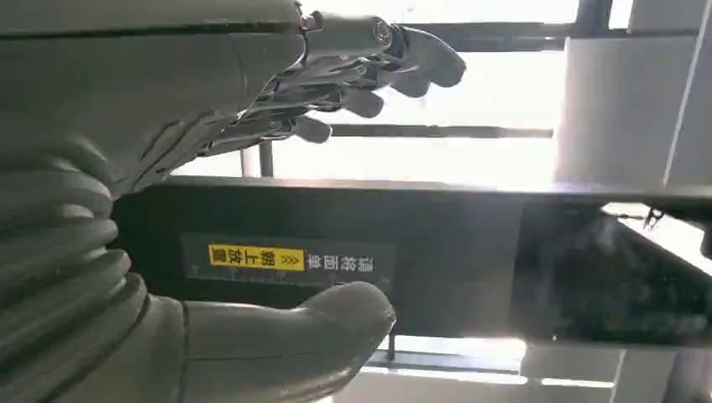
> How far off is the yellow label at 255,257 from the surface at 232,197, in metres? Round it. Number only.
0.06
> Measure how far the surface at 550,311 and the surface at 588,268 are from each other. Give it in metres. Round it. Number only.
0.05
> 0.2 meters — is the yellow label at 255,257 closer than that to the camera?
No.
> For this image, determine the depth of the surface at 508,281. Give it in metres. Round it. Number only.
0.30
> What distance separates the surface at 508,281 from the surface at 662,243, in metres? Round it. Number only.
0.12
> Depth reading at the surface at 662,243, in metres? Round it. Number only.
0.28
